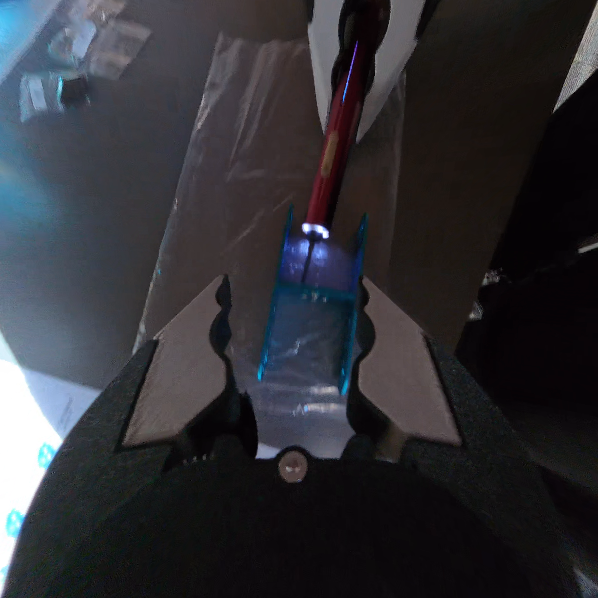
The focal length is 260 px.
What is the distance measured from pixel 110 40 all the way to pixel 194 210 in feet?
0.618

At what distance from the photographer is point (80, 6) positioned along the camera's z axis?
0.783 feet

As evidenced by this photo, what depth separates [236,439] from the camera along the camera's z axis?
0.194ft

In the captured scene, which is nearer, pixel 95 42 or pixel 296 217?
pixel 296 217

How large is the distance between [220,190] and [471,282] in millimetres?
209

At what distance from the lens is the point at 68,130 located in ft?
0.707

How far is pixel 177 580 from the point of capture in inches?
1.50

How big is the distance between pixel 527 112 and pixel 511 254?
13.2cm

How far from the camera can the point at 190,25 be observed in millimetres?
237

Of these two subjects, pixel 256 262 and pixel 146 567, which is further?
pixel 256 262

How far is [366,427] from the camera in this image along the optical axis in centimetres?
7.3

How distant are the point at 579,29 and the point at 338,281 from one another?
329mm

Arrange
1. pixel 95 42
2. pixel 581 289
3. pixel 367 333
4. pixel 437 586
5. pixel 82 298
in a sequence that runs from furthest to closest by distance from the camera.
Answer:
pixel 95 42 → pixel 82 298 → pixel 581 289 → pixel 367 333 → pixel 437 586

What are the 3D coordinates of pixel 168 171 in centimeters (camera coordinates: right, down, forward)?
(-10.6, -10.5, 21.0)

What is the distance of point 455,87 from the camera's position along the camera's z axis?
22.6 cm

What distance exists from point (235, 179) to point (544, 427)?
28.1 cm

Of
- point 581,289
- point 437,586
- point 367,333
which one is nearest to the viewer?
point 437,586

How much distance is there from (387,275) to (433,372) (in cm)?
12.7

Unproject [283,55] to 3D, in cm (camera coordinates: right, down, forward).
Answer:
(-1.4, -21.8, 23.1)

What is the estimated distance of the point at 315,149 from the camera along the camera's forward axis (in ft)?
0.702

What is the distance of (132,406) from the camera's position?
0.066 meters

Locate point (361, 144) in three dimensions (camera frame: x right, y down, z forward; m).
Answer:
(0.052, -0.129, 0.215)

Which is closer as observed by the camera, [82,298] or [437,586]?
[437,586]
